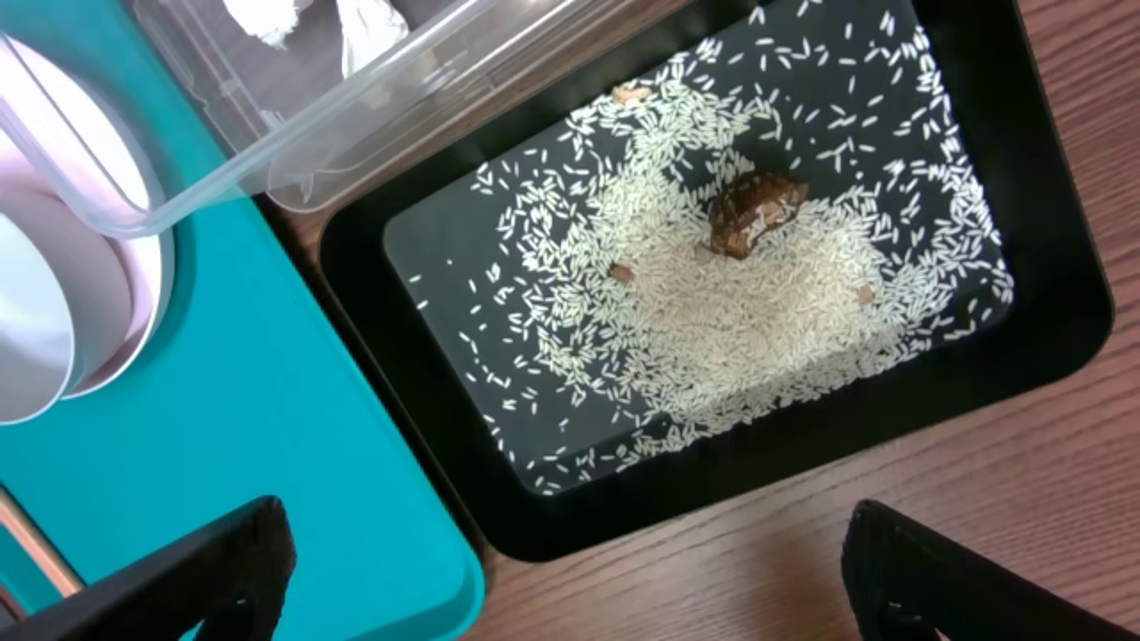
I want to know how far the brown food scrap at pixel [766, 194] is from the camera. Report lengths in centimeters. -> 22.7 centimeters.
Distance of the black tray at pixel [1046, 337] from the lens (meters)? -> 0.235 meters.
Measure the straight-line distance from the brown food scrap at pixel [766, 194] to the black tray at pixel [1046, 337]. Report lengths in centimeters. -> 13.1 centimeters.
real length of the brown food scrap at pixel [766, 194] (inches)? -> 1.6 inches.
